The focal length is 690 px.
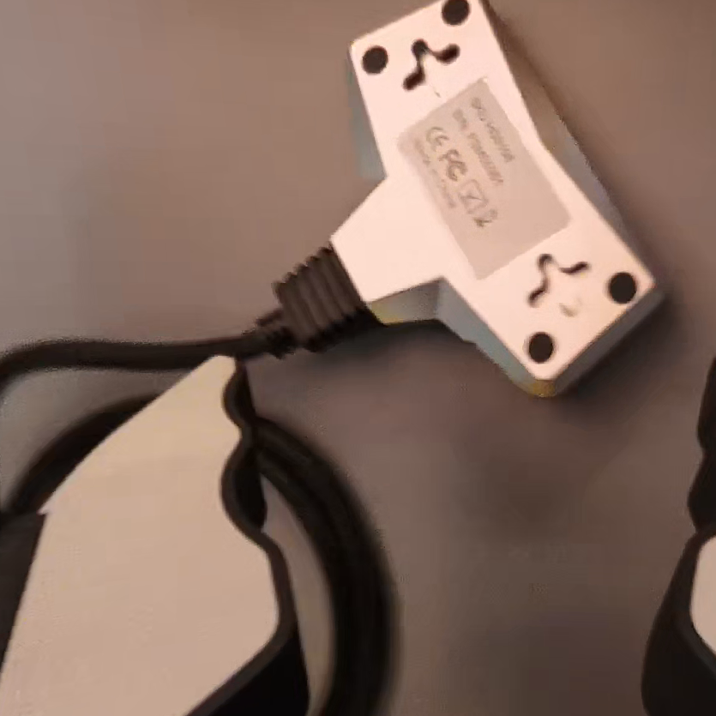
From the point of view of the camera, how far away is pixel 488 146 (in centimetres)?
15.9

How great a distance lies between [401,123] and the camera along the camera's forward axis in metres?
0.169

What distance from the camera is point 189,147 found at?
218 mm

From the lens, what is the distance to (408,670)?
0.192 metres

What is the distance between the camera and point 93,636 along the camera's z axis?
0.076 m

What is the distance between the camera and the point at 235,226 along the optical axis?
21.2cm

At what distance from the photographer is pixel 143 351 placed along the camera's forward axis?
216 mm

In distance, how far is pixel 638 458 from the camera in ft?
0.535

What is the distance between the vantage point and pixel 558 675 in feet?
0.567
